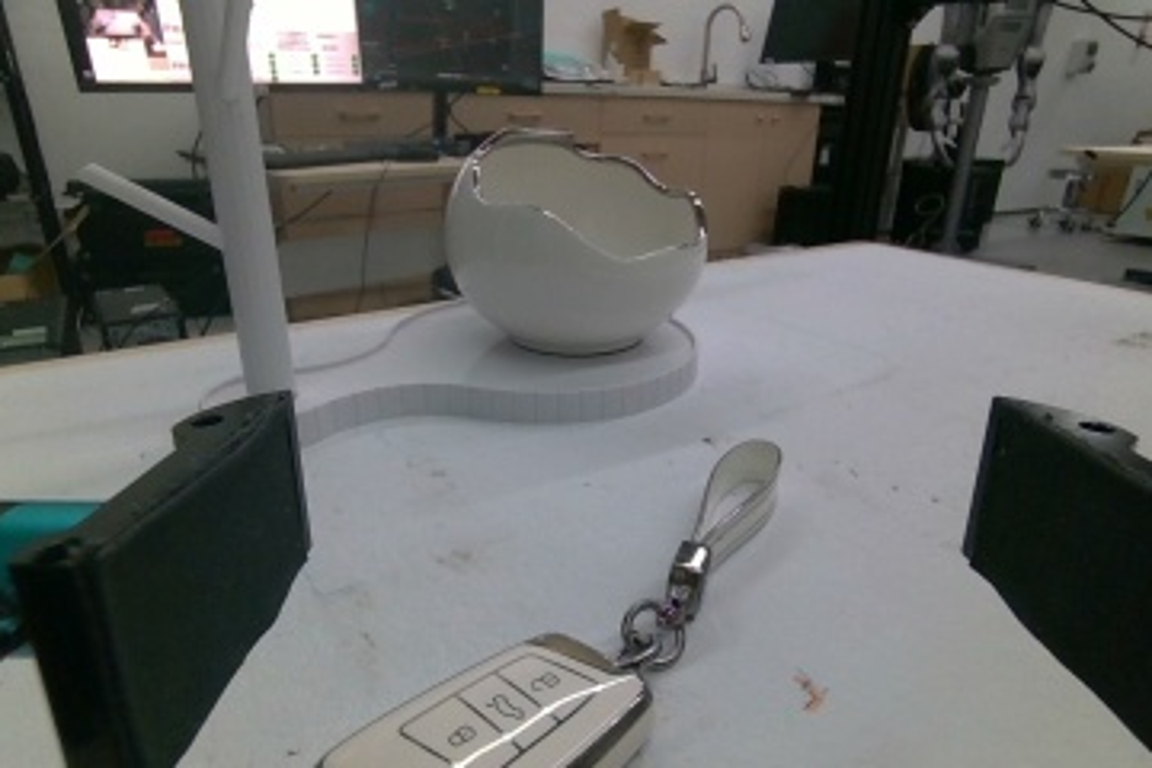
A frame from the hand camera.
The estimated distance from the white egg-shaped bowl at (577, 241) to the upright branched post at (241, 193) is 13.6 cm.
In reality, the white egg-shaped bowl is 12.6 cm wide.
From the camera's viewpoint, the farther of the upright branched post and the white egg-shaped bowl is the white egg-shaped bowl.
